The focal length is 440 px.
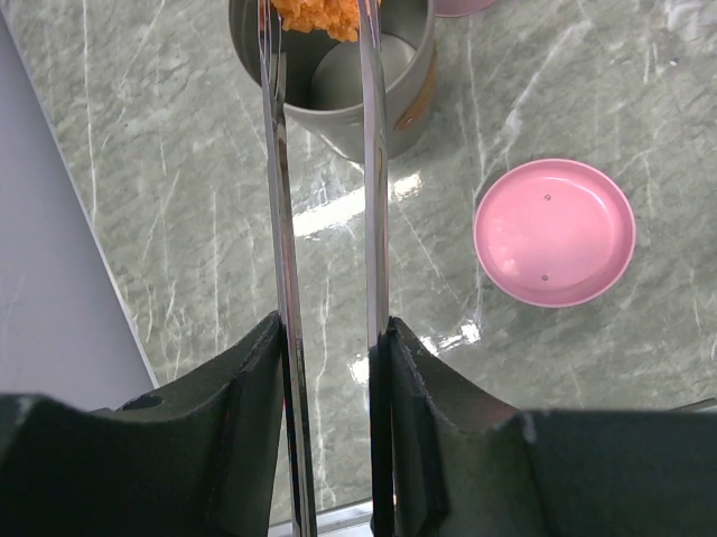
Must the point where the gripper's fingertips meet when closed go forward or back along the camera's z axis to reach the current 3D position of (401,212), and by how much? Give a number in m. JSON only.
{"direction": "forward", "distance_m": 0.223}

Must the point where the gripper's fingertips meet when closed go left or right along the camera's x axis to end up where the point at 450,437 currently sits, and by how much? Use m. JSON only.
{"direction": "right", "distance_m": 0.017}

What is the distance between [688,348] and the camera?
34.3 cm

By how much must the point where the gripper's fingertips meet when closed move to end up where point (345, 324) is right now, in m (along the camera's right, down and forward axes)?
(-0.004, 0.030, 0.241)

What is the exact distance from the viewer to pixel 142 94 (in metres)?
0.405

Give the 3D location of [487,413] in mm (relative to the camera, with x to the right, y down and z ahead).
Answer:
(21, 23, 71)

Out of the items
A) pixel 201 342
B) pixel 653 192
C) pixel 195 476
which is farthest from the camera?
pixel 201 342

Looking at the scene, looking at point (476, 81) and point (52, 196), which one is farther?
point (52, 196)

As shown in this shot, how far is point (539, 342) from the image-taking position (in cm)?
36.2

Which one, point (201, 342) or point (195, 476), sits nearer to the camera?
point (195, 476)

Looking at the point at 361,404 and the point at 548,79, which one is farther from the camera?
the point at 361,404

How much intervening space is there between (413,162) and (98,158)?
30.2 cm

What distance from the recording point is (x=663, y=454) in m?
0.031

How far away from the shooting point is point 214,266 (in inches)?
16.03

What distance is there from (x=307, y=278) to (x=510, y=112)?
0.218 meters

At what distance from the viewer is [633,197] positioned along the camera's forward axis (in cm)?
34.0

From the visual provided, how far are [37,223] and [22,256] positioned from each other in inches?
1.62

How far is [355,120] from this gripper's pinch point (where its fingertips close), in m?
0.125

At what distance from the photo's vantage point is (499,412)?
0.071 m

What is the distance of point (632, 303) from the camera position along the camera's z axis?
0.347m

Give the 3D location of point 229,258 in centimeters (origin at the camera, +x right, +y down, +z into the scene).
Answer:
(-11.8, -1.1, 40.4)

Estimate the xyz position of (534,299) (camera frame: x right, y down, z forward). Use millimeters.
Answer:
(133, 21, 327)

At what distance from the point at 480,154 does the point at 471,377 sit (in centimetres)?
18.7

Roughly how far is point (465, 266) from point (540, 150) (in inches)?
4.33

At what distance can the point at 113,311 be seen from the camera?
1.437ft

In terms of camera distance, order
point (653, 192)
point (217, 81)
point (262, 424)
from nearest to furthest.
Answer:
point (262, 424) → point (653, 192) → point (217, 81)
